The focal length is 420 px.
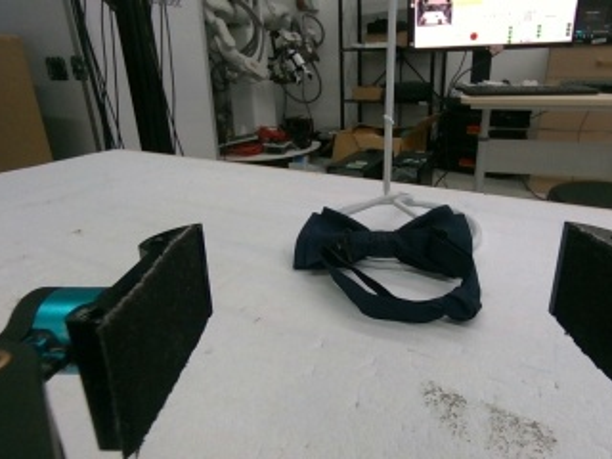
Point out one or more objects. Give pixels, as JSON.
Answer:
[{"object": "bow tie", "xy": [391, 249]}]

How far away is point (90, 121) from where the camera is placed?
2.065 metres

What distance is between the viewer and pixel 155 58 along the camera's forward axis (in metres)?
1.396

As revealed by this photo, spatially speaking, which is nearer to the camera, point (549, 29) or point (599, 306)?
point (599, 306)

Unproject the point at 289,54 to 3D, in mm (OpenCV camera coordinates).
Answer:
(-108, -1236, 2943)

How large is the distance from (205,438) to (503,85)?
165.3 centimetres

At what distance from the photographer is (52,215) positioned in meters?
0.414

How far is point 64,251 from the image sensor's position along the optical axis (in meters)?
0.333

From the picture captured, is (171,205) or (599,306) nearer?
(599,306)

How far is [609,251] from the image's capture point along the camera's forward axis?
78 millimetres

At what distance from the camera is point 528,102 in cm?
123.2

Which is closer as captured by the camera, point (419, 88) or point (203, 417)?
point (203, 417)

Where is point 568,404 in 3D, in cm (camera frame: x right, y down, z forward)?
(10.9, 7.3, 16.3)

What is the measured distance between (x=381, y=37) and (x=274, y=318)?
3085mm

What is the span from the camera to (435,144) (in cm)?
269.2

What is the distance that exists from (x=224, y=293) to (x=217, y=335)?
0.139 feet

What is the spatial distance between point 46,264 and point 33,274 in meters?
0.015

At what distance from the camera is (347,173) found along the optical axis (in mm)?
1656
